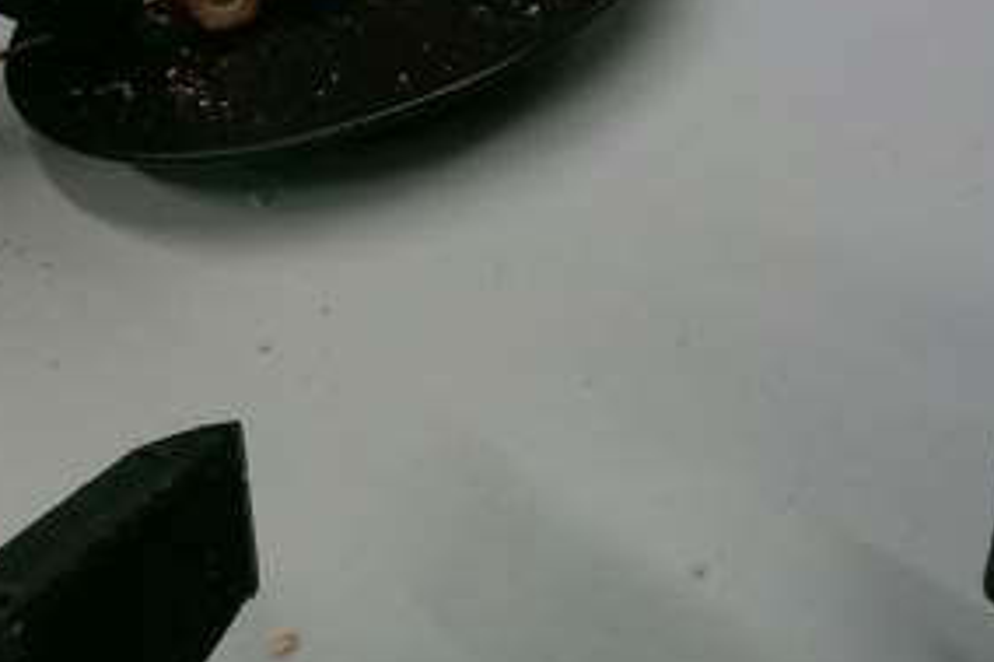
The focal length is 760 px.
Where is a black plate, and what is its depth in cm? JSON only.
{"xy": [355, 57], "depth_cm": 21.5}
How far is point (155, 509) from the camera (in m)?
0.072
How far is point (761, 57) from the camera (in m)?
0.199
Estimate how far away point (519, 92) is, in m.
0.209
